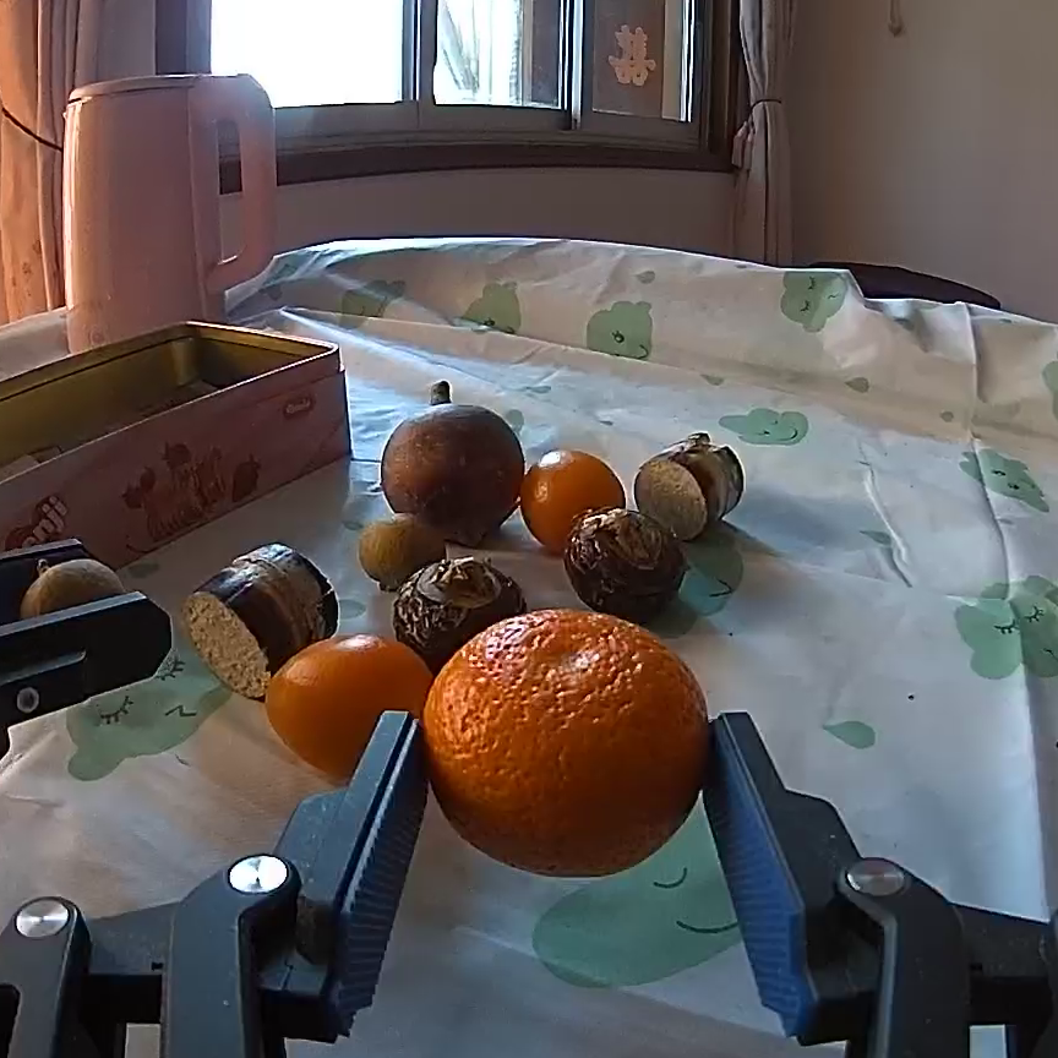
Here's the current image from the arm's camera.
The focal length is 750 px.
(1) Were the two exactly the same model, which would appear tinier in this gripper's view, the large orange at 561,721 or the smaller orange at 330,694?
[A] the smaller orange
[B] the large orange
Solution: A
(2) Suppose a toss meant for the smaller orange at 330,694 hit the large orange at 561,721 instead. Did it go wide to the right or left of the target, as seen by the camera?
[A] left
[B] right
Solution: B
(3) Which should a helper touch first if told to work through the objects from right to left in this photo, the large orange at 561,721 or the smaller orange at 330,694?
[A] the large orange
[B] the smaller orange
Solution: A
